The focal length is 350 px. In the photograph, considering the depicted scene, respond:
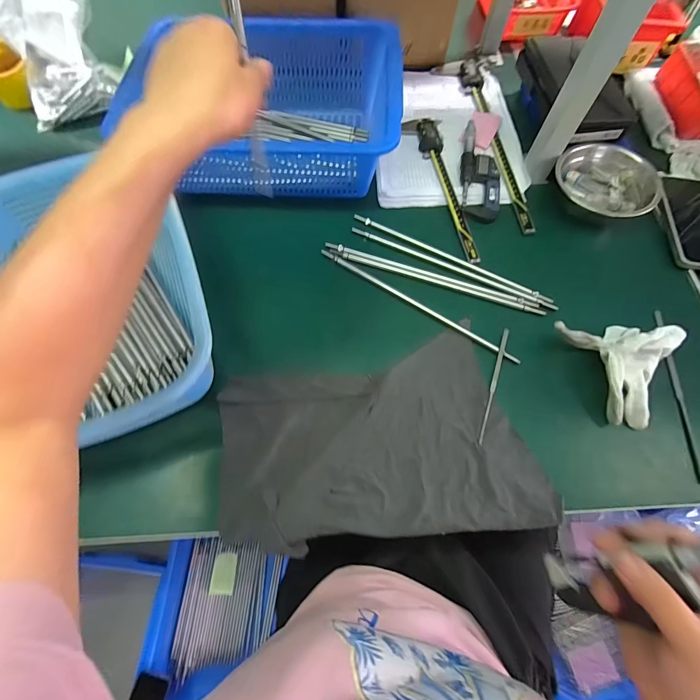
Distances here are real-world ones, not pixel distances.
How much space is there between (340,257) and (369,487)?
0.282 meters

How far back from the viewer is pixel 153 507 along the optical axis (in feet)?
1.297

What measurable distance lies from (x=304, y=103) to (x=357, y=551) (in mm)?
685

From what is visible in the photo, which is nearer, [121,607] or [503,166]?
[503,166]

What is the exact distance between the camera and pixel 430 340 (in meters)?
0.397

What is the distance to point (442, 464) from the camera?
353 mm

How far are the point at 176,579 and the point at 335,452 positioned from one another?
2.577ft

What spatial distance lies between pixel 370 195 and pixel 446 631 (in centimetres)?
53.1

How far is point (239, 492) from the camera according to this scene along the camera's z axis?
333 mm

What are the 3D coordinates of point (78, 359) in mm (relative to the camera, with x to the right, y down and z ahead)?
(-151, 5, 192)

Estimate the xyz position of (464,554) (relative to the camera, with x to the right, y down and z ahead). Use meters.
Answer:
(0.146, 0.261, 0.440)

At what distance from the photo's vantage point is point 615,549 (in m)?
0.223

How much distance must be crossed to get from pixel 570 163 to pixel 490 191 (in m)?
0.108

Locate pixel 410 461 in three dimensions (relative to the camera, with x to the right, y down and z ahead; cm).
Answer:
(6.2, 11.5, 35.3)

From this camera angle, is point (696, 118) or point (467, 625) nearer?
point (467, 625)

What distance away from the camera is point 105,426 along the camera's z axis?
29.4 centimetres

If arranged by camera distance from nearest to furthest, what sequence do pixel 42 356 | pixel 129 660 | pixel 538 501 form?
1. pixel 42 356
2. pixel 538 501
3. pixel 129 660

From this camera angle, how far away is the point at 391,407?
37.5cm

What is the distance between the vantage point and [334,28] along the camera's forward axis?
1.618 ft

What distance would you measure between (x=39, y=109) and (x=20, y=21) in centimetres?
12.7

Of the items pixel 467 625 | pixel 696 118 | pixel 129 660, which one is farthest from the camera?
pixel 129 660

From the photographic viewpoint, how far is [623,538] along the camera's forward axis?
0.233m

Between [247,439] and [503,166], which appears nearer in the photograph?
[247,439]
